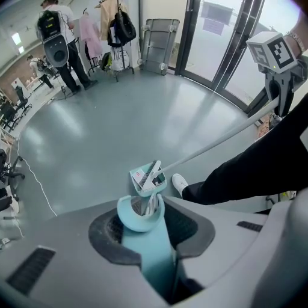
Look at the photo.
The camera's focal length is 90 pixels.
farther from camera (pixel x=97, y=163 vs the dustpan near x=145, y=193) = Pixel x=97, y=163
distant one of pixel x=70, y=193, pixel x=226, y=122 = Pixel x=226, y=122
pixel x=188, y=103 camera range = 120.0 cm
